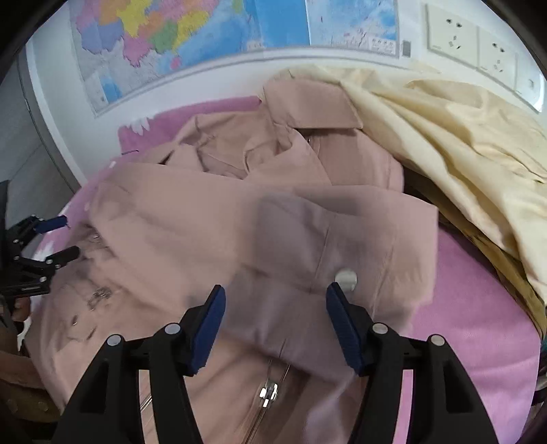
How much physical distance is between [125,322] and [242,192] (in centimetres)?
16.9

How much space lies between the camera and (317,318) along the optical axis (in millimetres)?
121

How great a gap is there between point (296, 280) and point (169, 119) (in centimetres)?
50.8

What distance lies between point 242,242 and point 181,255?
0.056 meters

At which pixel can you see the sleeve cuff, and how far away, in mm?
(376, 246), 126 mm

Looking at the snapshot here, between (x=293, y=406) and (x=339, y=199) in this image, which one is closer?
(x=293, y=406)

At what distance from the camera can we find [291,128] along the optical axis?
208 mm

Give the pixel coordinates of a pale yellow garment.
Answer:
[461, 143]

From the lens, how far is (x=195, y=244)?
166 mm

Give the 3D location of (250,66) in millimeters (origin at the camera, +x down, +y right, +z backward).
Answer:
(-311, -44, -296)

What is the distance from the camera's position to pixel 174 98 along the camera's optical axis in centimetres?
38.4

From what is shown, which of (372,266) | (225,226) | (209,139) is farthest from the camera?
(209,139)

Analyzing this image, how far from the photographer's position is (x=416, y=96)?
0.150 meters

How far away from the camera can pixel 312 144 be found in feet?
0.663

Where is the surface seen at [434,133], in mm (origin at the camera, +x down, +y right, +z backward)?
(-93, 149, -135)

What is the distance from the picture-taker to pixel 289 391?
0.111 meters

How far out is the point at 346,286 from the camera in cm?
12.3

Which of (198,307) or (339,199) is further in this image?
(339,199)
